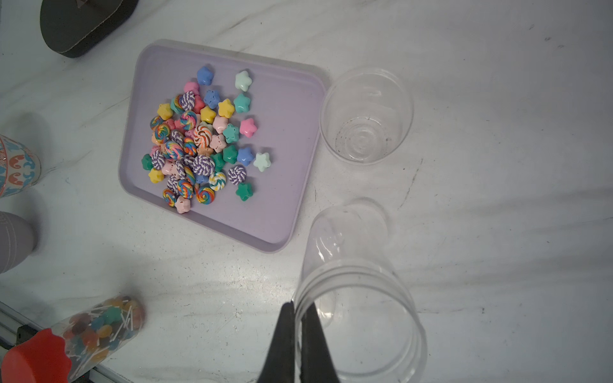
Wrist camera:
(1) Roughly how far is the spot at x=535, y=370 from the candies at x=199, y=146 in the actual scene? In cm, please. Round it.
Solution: 45 cm.
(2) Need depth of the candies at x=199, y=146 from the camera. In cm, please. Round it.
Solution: 30 cm.
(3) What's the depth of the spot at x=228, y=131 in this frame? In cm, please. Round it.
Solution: 29 cm.
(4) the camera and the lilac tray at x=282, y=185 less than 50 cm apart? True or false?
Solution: True.
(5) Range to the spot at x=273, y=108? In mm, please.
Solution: 288 mm.
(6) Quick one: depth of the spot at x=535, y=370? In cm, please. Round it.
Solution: 22 cm.
